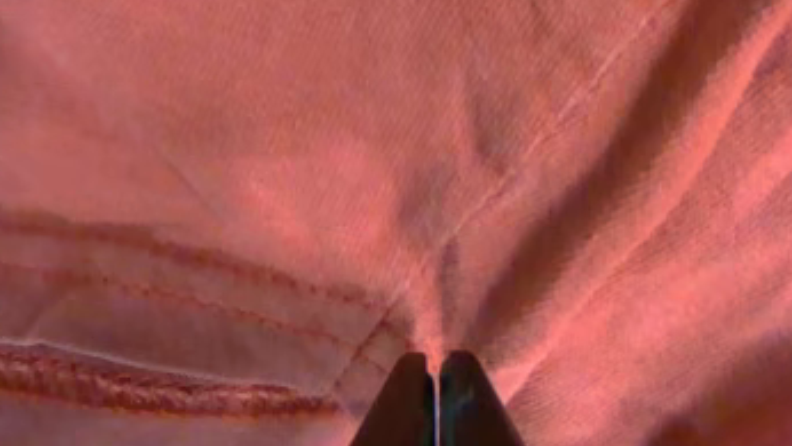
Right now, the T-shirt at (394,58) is 4.3 cm from the gripper tips.
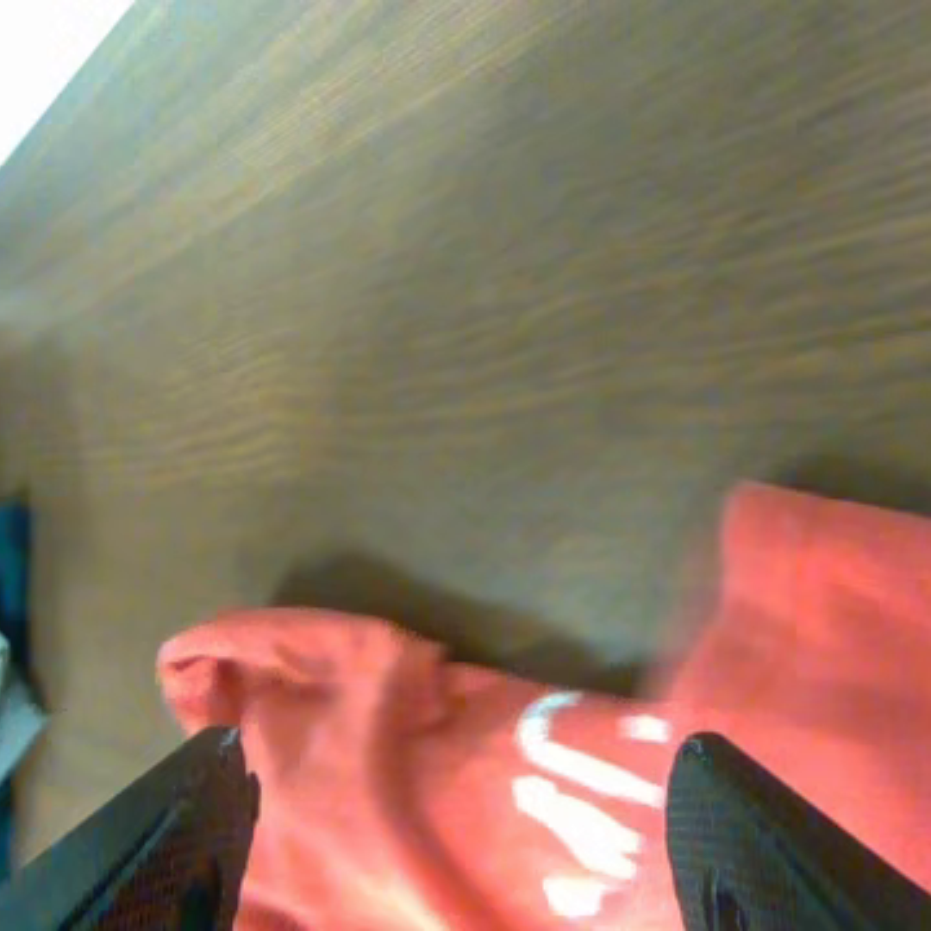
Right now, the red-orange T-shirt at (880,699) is 7.5 cm from the gripper tips.
